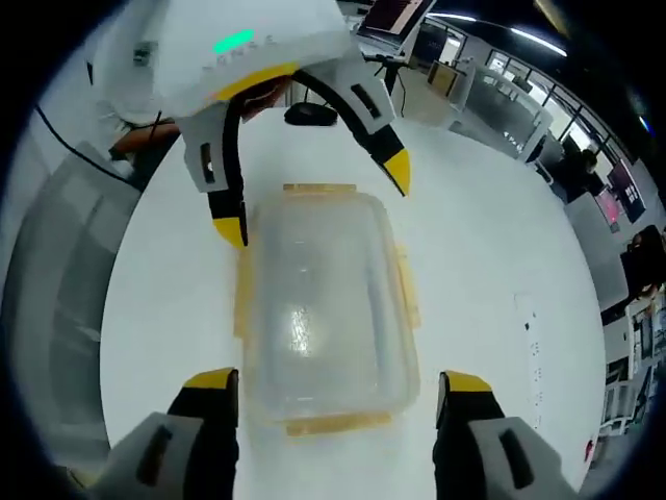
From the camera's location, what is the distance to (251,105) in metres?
0.114

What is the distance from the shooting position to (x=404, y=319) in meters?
0.211

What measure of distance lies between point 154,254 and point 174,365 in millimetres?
139

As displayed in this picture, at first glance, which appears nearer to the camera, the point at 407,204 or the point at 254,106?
the point at 254,106

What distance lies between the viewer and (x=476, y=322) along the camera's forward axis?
0.712 ft

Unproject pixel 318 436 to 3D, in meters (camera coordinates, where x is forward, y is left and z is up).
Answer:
(0.152, 0.014, -0.153)

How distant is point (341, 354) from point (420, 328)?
0.086 meters

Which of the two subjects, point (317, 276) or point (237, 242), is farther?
point (317, 276)

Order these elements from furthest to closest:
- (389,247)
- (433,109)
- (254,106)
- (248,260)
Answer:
(433,109) > (389,247) > (248,260) > (254,106)

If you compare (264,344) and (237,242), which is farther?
(264,344)

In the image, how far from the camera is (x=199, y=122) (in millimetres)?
85

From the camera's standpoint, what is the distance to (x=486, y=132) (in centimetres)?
70.2

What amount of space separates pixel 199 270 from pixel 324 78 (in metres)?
0.215

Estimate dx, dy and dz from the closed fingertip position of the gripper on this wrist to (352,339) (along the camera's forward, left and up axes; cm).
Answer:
(6.9, -0.5, -1.3)

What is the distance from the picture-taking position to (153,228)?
0.725 ft

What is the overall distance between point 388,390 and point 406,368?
28 mm

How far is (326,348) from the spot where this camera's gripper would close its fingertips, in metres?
0.068

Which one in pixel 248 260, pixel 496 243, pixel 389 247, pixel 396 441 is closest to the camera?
pixel 396 441

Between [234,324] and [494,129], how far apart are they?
1182 millimetres

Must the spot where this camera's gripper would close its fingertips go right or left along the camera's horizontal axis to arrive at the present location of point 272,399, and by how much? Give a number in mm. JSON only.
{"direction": "left", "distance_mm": 67}

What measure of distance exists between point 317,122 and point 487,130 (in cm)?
90.5

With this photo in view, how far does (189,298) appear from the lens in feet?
0.630

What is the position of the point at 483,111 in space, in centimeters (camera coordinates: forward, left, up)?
(65.1, -69.5, 72.1)

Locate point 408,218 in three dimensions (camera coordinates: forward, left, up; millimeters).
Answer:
(272, -97, 63)

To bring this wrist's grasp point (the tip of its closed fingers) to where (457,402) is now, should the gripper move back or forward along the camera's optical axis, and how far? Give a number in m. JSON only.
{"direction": "back", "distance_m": 0.065}

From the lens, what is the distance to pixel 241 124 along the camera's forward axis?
0.341 m

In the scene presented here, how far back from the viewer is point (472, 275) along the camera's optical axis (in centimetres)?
24.5
